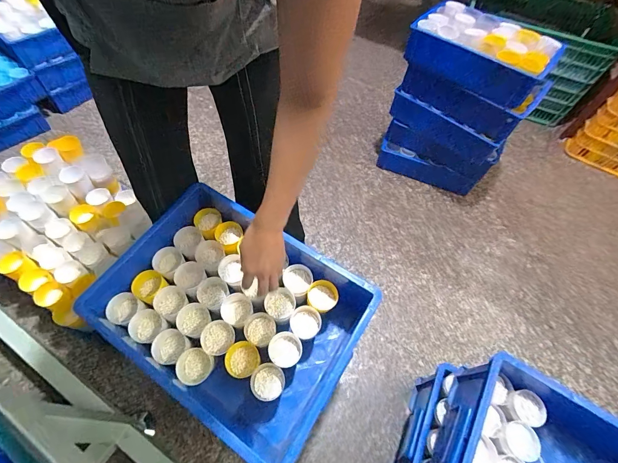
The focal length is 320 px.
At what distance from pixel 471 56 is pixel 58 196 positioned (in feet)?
4.083

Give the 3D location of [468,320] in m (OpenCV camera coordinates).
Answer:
(0.508, 0.282, 1.039)

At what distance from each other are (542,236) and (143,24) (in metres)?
1.423

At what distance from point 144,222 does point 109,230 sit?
93 mm

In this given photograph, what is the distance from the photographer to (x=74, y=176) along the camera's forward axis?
0.881 m

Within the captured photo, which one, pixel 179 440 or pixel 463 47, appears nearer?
pixel 179 440

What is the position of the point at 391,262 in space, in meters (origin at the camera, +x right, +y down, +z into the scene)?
(0.286, 0.106, 1.123)

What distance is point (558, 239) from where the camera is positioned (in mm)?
1242

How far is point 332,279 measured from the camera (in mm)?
674

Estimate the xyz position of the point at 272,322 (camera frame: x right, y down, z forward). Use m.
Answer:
(-0.076, 0.185, 0.659)

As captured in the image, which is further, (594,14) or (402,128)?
(594,14)

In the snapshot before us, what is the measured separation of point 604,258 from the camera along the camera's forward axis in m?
1.227

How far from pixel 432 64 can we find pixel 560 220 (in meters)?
0.797

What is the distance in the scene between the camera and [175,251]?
0.713 m

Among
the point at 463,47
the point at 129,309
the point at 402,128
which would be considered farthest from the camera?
the point at 402,128

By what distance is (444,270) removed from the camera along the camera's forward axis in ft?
3.690

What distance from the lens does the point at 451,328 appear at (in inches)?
40.22

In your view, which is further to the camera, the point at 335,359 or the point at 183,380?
the point at 335,359

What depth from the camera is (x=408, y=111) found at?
1.148 metres

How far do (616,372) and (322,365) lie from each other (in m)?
0.928

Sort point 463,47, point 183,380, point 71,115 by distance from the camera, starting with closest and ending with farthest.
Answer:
point 183,380 → point 463,47 → point 71,115

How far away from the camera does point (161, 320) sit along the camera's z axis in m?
0.649

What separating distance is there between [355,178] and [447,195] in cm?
36.7
